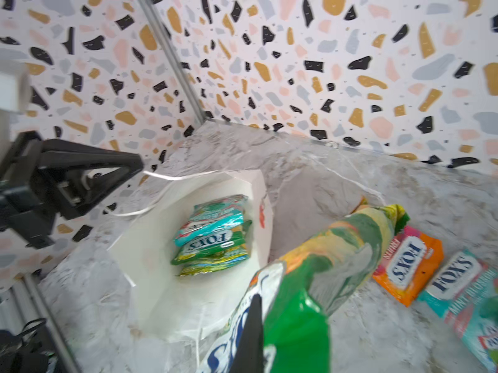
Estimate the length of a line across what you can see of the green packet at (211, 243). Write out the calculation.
Physical size ~ 13.8 cm
Edges: (175, 255), (246, 232)
Size in pixels = sqrt((246 - 175)**2 + (255 - 232)**2) = 75 px
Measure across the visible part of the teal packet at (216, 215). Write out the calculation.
Physical size ~ 13.4 cm
Edges: (179, 229), (243, 205)
Size in pixels = sqrt((243 - 179)**2 + (229 - 205)**2) = 68 px
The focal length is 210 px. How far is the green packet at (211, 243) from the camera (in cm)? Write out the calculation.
Distance = focal length * physical size / size in pixels = 210 * 13.8 / 75 = 38.6 cm
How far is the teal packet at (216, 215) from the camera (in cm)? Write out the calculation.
Distance = focal length * physical size / size in pixels = 210 * 13.4 / 68 = 41.4 cm
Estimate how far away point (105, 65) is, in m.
0.620
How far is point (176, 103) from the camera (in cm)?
82.2
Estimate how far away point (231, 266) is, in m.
0.389
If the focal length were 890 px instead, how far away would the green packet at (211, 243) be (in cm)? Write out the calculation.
Distance = focal length * physical size / size in pixels = 890 * 13.8 / 75 = 163.8 cm
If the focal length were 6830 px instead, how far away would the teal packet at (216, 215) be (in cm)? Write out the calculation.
Distance = focal length * physical size / size in pixels = 6830 * 13.4 / 68 = 1345.9 cm
